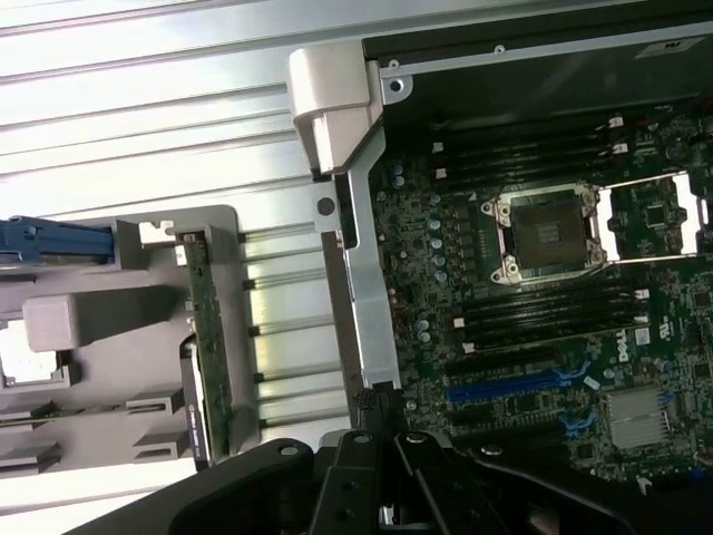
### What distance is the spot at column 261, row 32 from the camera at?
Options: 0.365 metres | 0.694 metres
0.365 metres

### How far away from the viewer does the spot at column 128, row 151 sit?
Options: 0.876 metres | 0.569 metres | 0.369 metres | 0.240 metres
0.369 metres

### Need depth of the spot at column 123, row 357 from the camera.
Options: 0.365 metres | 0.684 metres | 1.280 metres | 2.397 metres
0.365 metres

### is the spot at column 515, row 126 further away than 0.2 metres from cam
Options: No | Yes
Yes

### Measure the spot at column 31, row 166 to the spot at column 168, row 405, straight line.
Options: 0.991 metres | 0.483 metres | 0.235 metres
0.235 metres

